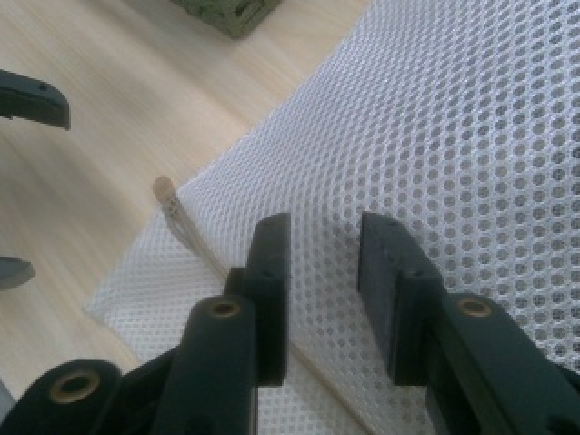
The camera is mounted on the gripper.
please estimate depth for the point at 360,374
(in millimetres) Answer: about 112mm
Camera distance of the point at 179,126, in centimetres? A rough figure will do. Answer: about 23cm
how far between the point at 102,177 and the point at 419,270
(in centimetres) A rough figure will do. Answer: about 21cm
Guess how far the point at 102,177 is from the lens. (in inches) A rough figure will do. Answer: about 9in
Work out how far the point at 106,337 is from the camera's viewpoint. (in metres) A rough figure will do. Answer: about 0.20m
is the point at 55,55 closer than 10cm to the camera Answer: no
